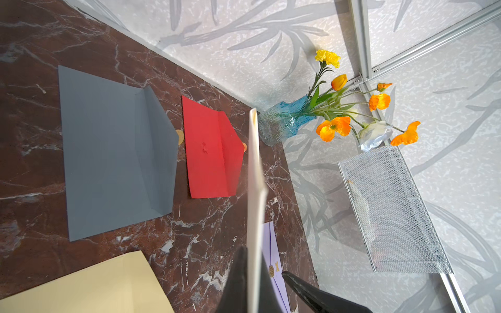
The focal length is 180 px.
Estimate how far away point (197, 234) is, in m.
0.33
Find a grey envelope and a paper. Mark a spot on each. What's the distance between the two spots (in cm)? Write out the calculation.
Grey envelope: at (120, 138), depth ≈ 27.4 cm
Paper: at (214, 147), depth ≈ 43.5 cm
Offset across the image ≈ 11.6 cm
Depth offset = 43.5 - 27.4 = 16.1 cm
Distance = sqrt(offset across the image^2 + depth offset^2) = sqrt(11.6^2 + 16.1^2) = 19.8 cm
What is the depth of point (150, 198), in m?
0.28
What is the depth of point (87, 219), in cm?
21.6
